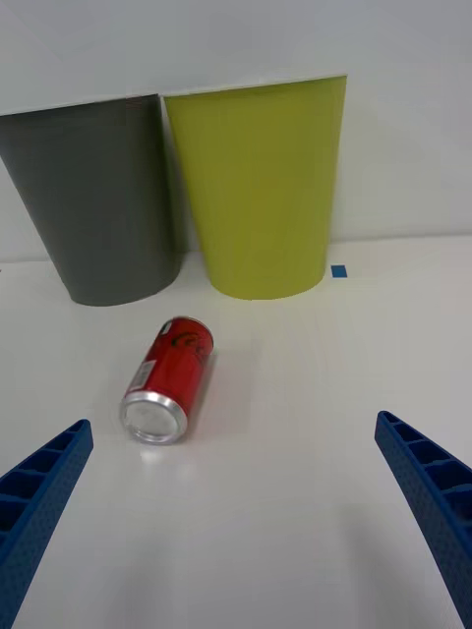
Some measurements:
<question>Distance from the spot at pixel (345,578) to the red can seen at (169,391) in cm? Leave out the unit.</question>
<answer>15.5</answer>
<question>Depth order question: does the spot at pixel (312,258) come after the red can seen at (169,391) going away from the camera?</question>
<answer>Yes</answer>
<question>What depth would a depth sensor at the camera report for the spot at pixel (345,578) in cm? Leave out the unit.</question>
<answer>20.6</answer>
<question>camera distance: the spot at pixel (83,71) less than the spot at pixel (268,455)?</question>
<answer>No</answer>
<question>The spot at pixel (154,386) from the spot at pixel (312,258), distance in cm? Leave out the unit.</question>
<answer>26.7</answer>
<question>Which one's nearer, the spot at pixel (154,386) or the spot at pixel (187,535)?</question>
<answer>spot at pixel (187,535)</answer>
